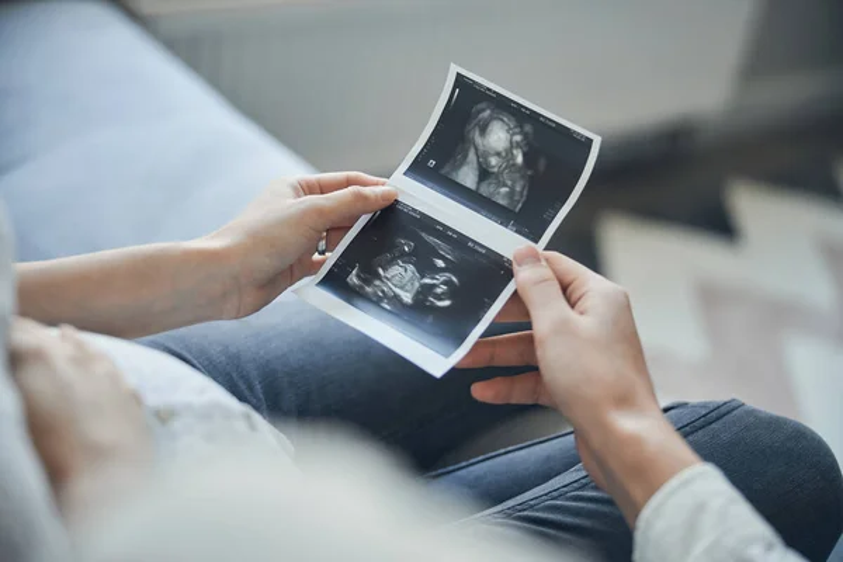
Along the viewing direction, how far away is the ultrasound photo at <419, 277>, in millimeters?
906
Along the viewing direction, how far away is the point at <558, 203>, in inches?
36.1
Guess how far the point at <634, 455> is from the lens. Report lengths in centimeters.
76.7
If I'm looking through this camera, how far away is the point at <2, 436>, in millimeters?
632
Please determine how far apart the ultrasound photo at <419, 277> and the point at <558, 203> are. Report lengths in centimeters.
9.9
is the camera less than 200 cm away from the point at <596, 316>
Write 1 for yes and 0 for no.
1
